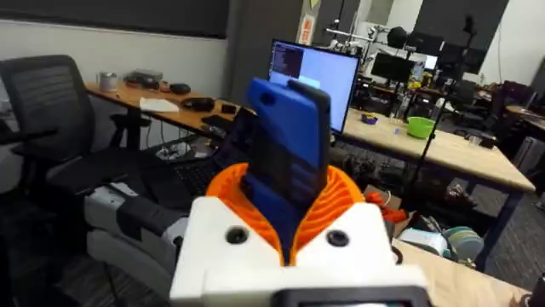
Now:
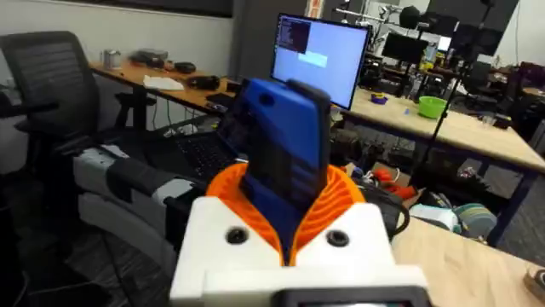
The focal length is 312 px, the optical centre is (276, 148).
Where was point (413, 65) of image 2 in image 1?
[401, 84]
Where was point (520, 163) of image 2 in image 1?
[505, 182]
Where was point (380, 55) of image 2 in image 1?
[369, 74]
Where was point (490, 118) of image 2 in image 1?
[476, 138]
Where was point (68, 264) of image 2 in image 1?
[58, 288]
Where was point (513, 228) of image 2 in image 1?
[501, 246]
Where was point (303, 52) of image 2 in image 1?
[296, 76]
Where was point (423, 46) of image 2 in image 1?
[411, 66]
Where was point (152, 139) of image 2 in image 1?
[150, 166]
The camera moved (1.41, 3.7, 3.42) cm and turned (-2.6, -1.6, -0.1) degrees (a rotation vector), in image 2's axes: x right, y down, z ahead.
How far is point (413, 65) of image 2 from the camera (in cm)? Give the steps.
Same point in image 1: (401, 84)
Lens distortion: small
Without the rotation = (401, 84) rotated by (2.6, 1.6, 0.1) degrees = (413, 68)
Parallax in y = 68 - 65 = 3 px, too small to triangulate
Depth: about 487.1 cm
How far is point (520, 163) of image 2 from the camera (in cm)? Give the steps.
Same point in image 1: (505, 182)
Lens distortion: small
Without the rotation = (505, 182) rotated by (2.6, 1.6, 0.1) degrees = (518, 169)
Parallax in y = 169 - 163 = 6 px, too small to triangulate
Depth: about 182.3 cm
